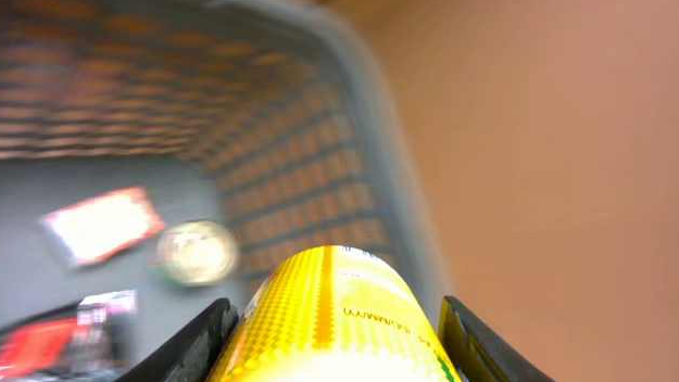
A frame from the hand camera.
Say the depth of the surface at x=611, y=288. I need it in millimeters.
475 millimeters.
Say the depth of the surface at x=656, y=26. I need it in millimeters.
408 millimeters.
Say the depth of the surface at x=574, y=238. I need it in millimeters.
491 millimeters.
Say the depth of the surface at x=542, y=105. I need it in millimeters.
487 millimeters.
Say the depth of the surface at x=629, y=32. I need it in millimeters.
422 millimeters.
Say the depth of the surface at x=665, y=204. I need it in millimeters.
429 millimeters.
